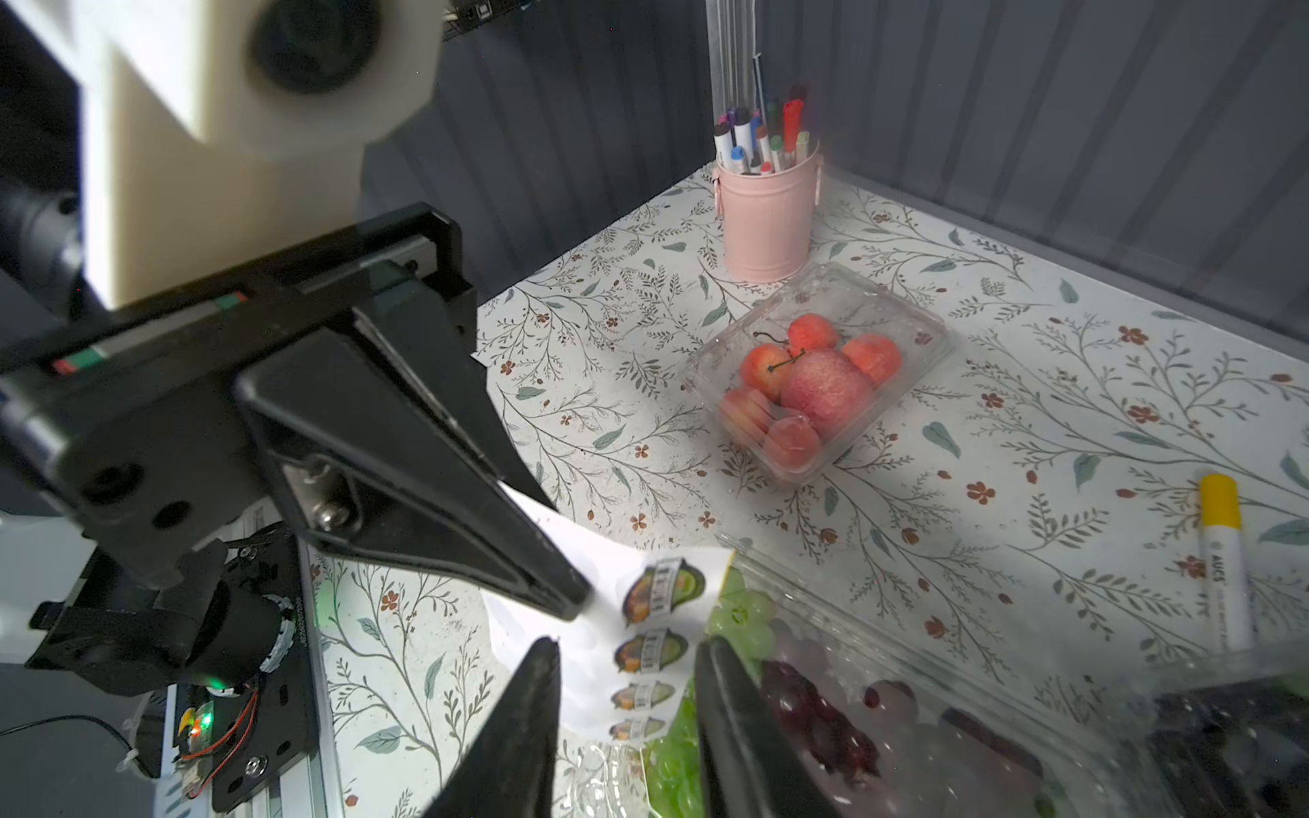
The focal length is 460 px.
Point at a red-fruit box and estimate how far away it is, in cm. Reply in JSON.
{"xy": [811, 365], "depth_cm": 34.5}
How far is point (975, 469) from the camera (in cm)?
33.9
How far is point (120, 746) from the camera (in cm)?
35.6
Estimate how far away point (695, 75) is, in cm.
65.9
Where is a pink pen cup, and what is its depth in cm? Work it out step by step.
Pixel: (765, 206)
Opposite edges: (724, 226), (813, 213)
Size in the image = sqrt((813 - 724)**2 + (226 - 213)**2) = 90 px
Real size ~ 8.7 cm
Depth = focal length * real size / size in the image = 460 * 8.7 / 90 = 44.5 cm
